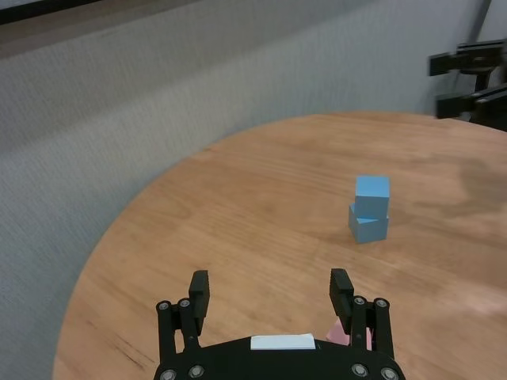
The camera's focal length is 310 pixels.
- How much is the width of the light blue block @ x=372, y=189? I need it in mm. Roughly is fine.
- About 30 mm across.
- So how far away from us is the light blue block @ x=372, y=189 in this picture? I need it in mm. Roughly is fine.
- Somewhere near 291 mm.
